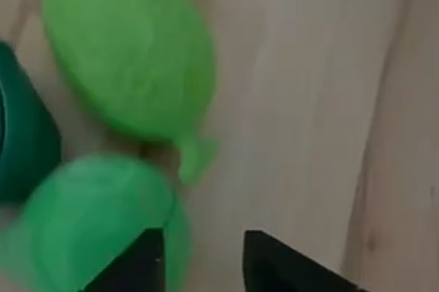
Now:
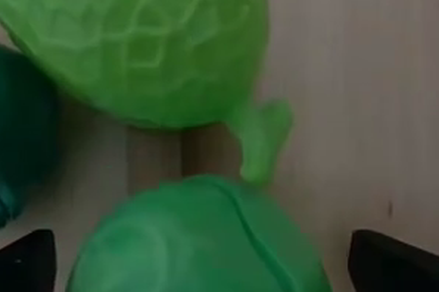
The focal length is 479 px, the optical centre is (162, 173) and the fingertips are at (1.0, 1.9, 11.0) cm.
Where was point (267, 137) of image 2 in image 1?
[199, 153]
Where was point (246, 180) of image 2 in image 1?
[180, 177]
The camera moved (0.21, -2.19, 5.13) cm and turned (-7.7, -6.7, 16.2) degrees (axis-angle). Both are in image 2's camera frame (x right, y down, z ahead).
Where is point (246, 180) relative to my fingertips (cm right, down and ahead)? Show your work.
Same point in image 1: (180, 177)
Lens distortion: small
With the camera's turn undone = (180, 177) rotated by (7.7, 6.7, -16.2) degrees = (228, 99)
Disparity in y = 99 - 180 = -81 px
Pixels from centre = 99 - 173 = -74 px
Depth = (focal length * move down - pixels from centre * move ahead) / disparity = (479 * (-2.19) - (-74) * 5.13) / (-81) = (-1049.01 - (-379.62)) / (-81) = -669.39 / (-81) = 8.3 cm
Right of the camera = (x - centre x) * depth / focal length = (246 - 162) * 8.3 / 479 = 1.5 cm
Down from the camera = (y - centre y) * depth / focal length = (180 - 173) * 8.3 / 479 = 0.1 cm
Offset = (right, down, depth) - fingertips = (1.5, 0.1, 8.3) - (1.0, 1.9, 11.0) = (0.5, -1.8, -2.7) cm
Would closing now pinch that exact spot? no
